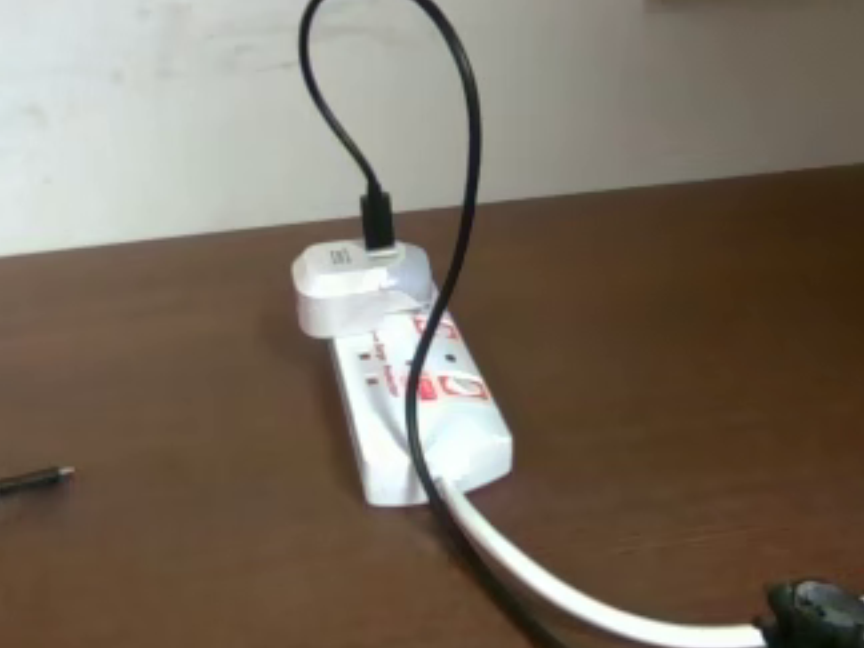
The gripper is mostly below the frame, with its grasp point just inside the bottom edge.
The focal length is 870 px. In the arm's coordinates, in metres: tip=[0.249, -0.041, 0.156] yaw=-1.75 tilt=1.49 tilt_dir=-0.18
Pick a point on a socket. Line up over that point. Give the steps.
Socket: pixel (430, 388)
Spot straight below the gripper: below the picture
Error right in the picture: about 0.024 m
Error up in the picture: about 0.259 m
Picture right, in the arm's axes = (cos(yaw), sin(yaw)) = (cos(-1.75), sin(-1.75)) = (-0.178, -0.984)
Picture up, in the arm's axes = (-sin(yaw), cos(yaw)) = (0.984, -0.178)
Move = error right * picture right + error up * picture up = 0.024 * (-0.178, -0.984) + 0.259 * (0.984, -0.178) = (0.251, -0.070) m
New position = tip + move = (0.249, -0.041) + (0.251, -0.070) = (0.500, -0.111) m
Length of the move = sqrt(0.251^2 + (-0.070)^2) = 0.261 m
Lined up already (within 0.02 m)? 0.261 >= 0.02, so no
